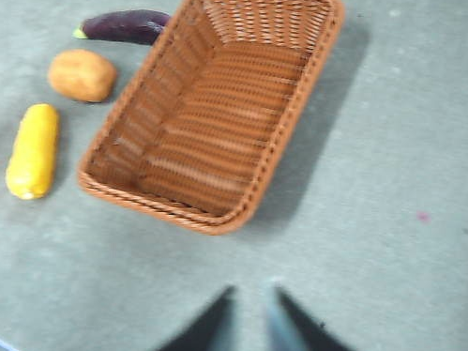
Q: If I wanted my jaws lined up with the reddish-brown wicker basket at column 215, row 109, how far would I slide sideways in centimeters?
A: It comes to 4.8 cm left.
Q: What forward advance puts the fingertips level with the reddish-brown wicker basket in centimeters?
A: 37.1 cm ahead.
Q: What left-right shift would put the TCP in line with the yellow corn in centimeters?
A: 25.3 cm left.
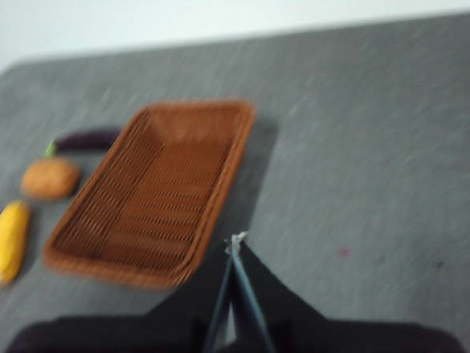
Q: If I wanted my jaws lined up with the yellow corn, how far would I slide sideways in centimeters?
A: It comes to 29.6 cm left.
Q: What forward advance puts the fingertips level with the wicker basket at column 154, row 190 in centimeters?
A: 34.5 cm ahead.
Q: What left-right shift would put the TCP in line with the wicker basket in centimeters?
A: 11.3 cm left.
